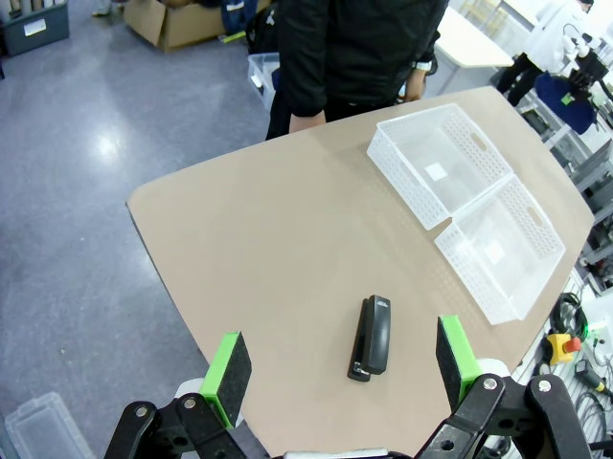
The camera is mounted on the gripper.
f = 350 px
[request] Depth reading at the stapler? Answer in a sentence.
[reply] From where the picture was taken, the stapler is about 43.4cm away.
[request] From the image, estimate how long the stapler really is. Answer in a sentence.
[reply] The longest side of the stapler is approximately 12.3cm.
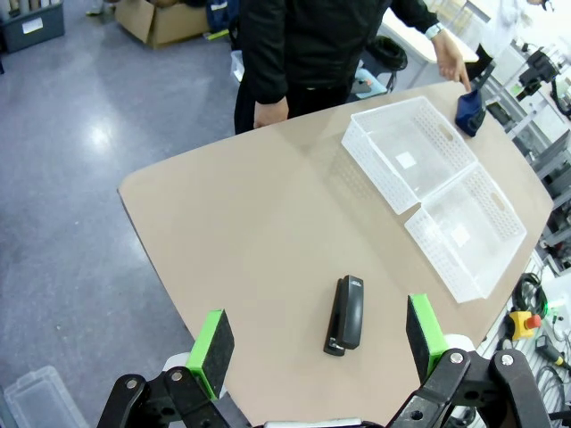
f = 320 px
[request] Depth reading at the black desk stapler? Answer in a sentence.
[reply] From where the picture was taken, the black desk stapler is about 43.4cm away.
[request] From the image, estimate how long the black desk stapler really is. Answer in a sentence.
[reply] The longest side of the black desk stapler is approximately 12.1cm.
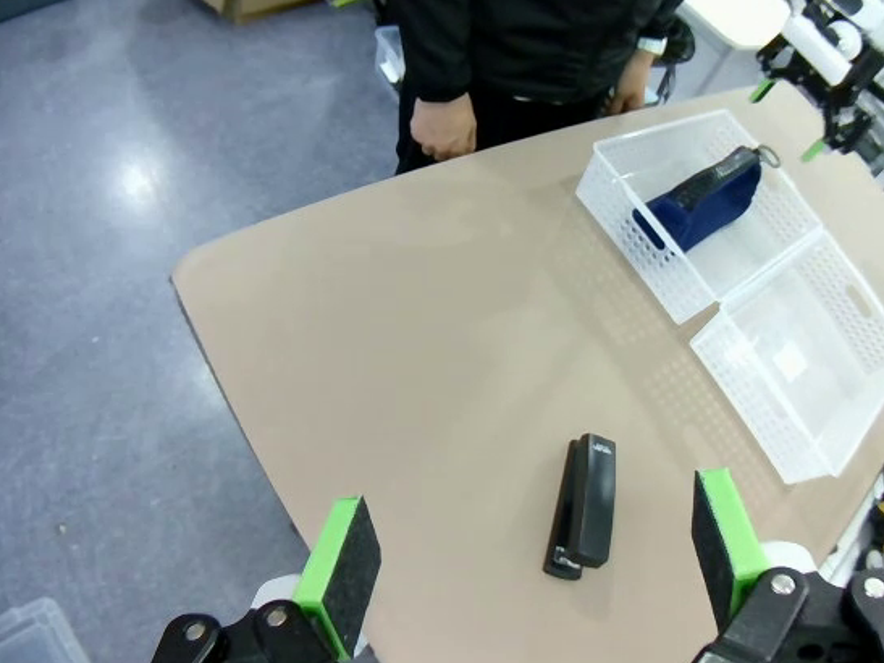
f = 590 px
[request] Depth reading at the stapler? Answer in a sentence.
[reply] From where the picture was taken, the stapler is about 43.4cm away.
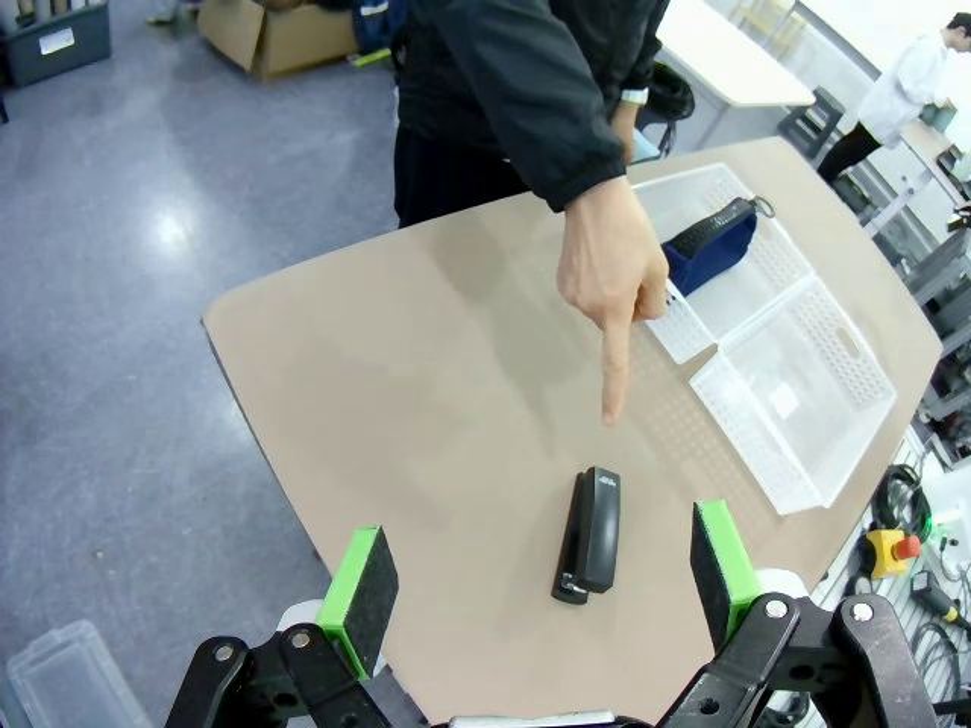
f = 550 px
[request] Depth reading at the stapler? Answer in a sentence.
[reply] From where the picture was taken, the stapler is about 43.5cm away.
